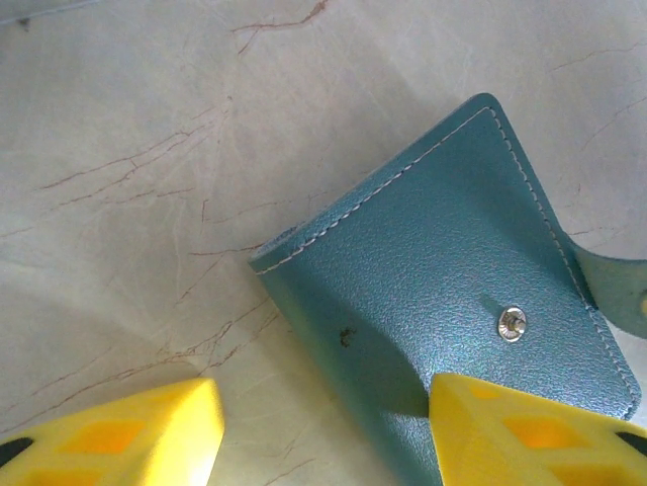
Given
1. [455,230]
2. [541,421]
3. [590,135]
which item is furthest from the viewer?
[590,135]

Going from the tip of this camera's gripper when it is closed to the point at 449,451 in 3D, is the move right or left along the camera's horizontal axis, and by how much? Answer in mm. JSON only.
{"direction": "right", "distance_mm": 26}

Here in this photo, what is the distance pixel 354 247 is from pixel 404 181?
1.9 centimetres

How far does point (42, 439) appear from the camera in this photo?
0.06 metres

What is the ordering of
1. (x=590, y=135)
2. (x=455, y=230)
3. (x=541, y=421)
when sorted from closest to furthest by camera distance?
(x=541, y=421)
(x=455, y=230)
(x=590, y=135)

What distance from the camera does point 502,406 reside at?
7.1cm

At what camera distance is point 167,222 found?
0.288 feet

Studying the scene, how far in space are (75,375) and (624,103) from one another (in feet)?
0.62

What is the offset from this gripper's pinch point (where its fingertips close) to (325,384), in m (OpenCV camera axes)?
(0.001, 0.001, 0.010)

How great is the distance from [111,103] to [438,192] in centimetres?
7.3

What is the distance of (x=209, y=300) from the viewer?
0.09m

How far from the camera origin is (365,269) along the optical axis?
0.08 meters

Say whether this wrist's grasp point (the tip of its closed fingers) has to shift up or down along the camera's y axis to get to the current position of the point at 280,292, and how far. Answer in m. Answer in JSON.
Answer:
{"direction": "up", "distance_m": 0.025}

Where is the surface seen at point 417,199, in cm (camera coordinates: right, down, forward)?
(2.2, -1.0, 8.7)

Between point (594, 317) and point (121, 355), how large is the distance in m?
0.12

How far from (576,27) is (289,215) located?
120mm

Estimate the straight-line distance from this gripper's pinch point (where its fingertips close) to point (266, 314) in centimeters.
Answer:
2.3

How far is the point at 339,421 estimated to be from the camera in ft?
0.34

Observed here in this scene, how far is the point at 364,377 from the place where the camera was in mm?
87

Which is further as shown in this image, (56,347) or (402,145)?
(402,145)

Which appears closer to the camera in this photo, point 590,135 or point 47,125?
point 47,125

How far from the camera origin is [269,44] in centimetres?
9.5

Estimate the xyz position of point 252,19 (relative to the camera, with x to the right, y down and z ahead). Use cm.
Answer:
(-1.5, -5.3, 9.3)

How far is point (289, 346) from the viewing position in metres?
0.10

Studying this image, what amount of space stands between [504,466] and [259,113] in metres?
0.08

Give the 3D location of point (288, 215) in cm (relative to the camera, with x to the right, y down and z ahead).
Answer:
(-0.7, -0.7, 9.8)
